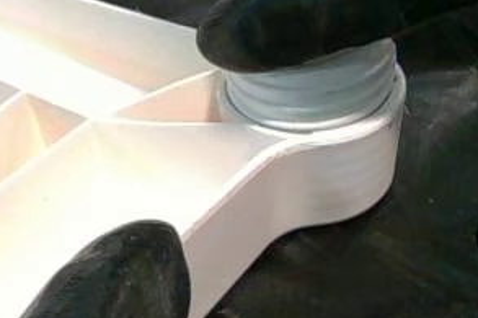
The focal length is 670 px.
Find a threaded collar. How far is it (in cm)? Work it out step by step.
Position in the image: (307, 92)
Edges: (237, 110), (393, 76)
Apparent size = sqrt((393 - 237)**2 + (110 - 76)**2) = 160 px
True size ~ 4.0 cm
Depth = focal length * true size / apparent size = 670 * 4.0 / 160 = 16.8 cm
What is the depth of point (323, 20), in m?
0.14
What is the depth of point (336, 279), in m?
0.17
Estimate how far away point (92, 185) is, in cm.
16.6
